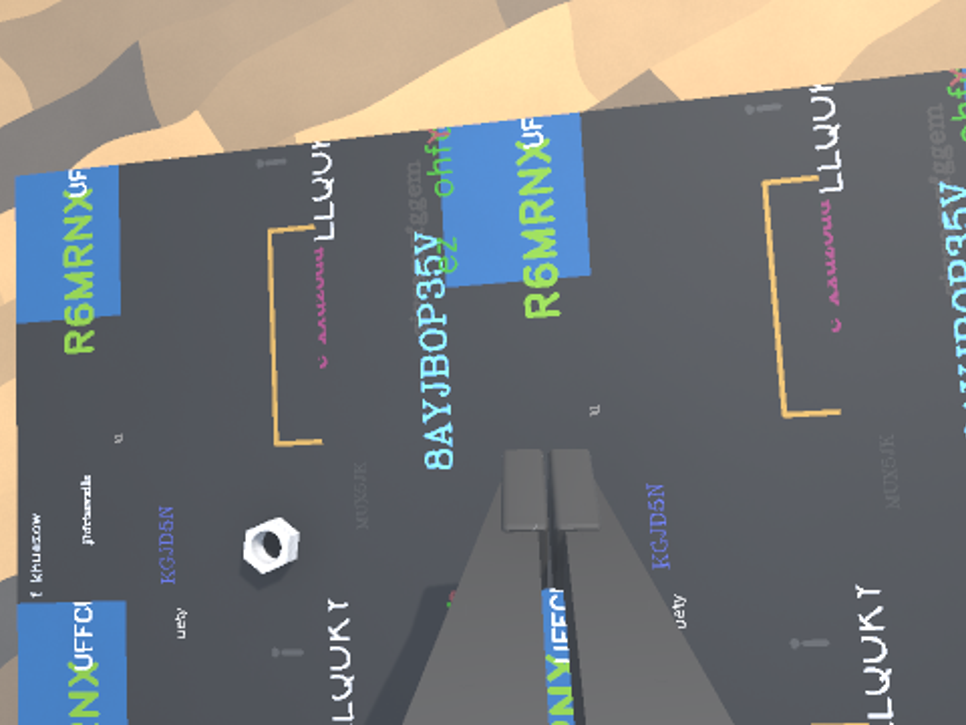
The up/down offset of the book from the tool axis, in the tool frame, is 1.4 centimeters up.
The up/down offset of the nut from the tool axis, in the tool frame, is 3.3 centimeters down.
The up/down offset of the surface at (x=25, y=260) from the tool axis, in the tool frame, is 1.4 centimeters up.
The up/down offset of the surface at (x=562, y=125) from the tool axis, in the tool frame, is 4.5 centimeters up.
